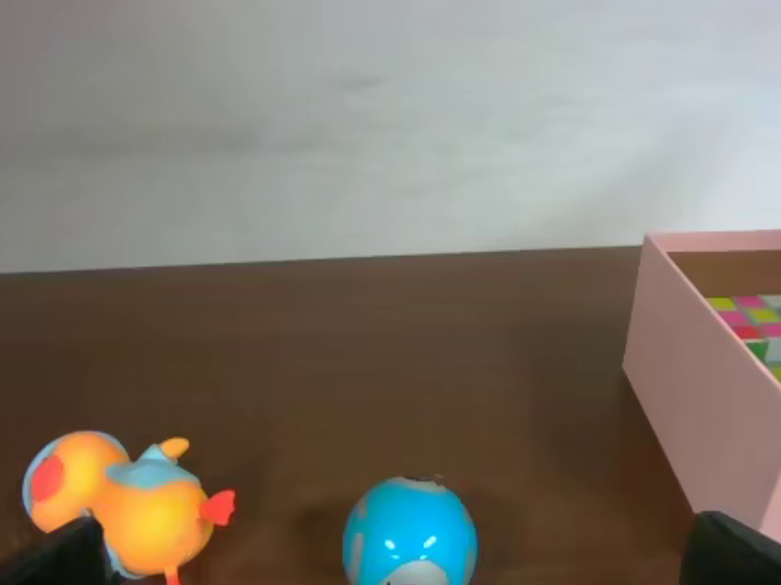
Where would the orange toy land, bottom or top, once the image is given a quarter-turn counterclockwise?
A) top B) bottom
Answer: B)
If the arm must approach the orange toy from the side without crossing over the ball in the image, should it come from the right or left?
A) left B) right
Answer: A)
